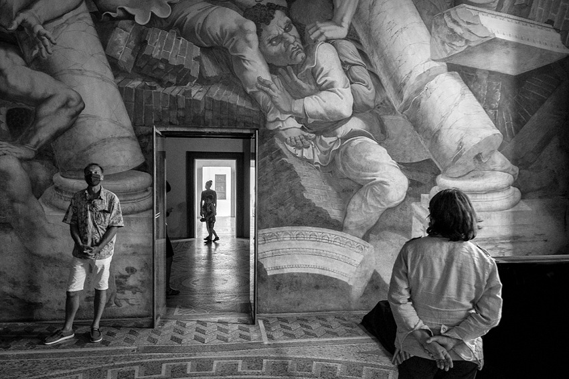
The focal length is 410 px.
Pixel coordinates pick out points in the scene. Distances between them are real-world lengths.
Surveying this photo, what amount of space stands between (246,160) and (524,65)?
6.34 metres

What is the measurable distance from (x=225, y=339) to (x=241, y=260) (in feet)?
11.8

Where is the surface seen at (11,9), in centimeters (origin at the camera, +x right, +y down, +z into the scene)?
(-282, -186, 420)

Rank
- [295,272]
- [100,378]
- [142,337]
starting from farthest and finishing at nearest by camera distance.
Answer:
1. [295,272]
2. [142,337]
3. [100,378]

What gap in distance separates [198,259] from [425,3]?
5580 millimetres

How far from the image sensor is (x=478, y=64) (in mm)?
5055

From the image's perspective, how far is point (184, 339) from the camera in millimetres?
4090

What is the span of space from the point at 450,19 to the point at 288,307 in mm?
3986

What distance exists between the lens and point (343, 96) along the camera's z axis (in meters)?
4.78

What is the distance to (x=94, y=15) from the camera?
4359 mm

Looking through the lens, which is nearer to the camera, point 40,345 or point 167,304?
point 40,345

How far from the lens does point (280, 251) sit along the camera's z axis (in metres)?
4.77

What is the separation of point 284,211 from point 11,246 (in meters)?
2.95

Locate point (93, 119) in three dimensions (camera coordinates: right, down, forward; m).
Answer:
(-2.06, -0.75, 4.40)

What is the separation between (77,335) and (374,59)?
444cm

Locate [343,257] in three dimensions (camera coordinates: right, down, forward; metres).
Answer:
(0.71, 0.81, 4.87)

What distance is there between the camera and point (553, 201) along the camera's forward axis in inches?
209

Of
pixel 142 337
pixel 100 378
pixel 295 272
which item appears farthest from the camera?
pixel 295 272

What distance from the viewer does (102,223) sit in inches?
154

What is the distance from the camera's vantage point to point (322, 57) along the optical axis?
4.75m

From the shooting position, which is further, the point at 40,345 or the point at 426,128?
the point at 426,128

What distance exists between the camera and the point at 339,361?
11.9ft

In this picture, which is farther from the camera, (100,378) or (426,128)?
(426,128)
